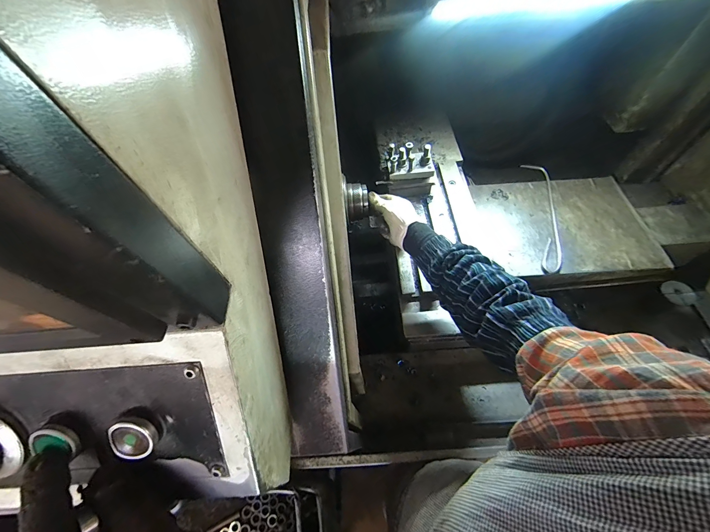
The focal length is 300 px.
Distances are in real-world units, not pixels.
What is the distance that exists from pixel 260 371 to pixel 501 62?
1.28 meters

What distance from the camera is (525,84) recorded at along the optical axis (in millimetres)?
1020

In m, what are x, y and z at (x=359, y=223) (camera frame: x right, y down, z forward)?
(0.012, -0.118, 0.831)

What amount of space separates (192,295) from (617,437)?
0.27m

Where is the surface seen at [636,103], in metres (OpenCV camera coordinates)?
(0.747, -0.431, 0.794)

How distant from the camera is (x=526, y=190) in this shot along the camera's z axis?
81.4 centimetres

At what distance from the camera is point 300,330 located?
30.0 centimetres

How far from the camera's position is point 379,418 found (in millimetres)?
742

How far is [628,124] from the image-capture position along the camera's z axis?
0.85 meters

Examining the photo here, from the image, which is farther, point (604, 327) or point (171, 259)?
point (604, 327)

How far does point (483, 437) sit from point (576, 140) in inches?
38.93

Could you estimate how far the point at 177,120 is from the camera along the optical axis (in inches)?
5.91

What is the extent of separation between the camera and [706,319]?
761 millimetres

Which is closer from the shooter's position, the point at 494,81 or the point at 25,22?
the point at 25,22

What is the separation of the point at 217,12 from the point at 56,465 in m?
0.31

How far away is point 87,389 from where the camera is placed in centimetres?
19.3

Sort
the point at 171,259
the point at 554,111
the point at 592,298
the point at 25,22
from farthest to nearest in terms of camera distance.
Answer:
1. the point at 554,111
2. the point at 592,298
3. the point at 171,259
4. the point at 25,22

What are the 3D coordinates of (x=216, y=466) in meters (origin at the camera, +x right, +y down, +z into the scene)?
(-0.096, 0.139, 0.207)

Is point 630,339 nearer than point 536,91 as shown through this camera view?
Yes

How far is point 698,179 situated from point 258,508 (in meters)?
1.45

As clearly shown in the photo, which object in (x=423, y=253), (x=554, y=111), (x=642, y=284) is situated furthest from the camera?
(x=554, y=111)

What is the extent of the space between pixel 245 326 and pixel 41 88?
15.6 centimetres

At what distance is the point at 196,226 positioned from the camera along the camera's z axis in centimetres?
15.8
